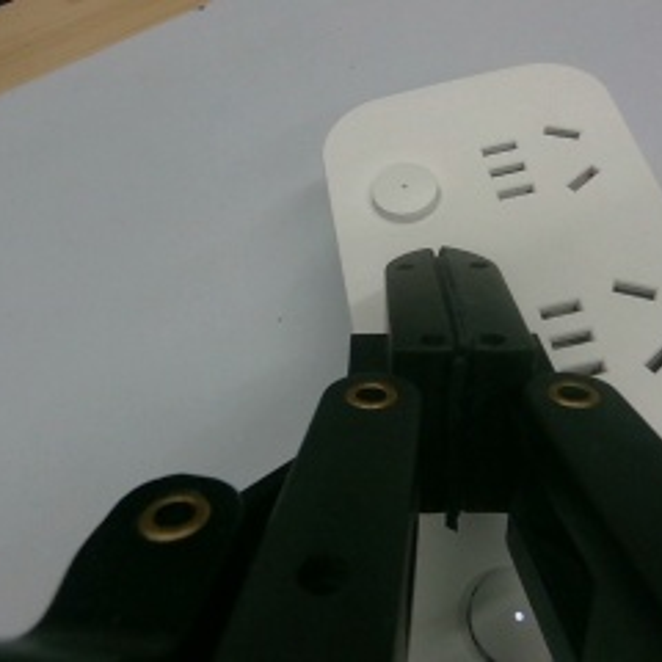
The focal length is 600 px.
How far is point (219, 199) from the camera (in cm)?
17.4
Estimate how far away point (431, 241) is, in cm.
12.2
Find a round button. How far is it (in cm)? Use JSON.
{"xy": [406, 191], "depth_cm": 12.6}
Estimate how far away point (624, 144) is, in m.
0.13
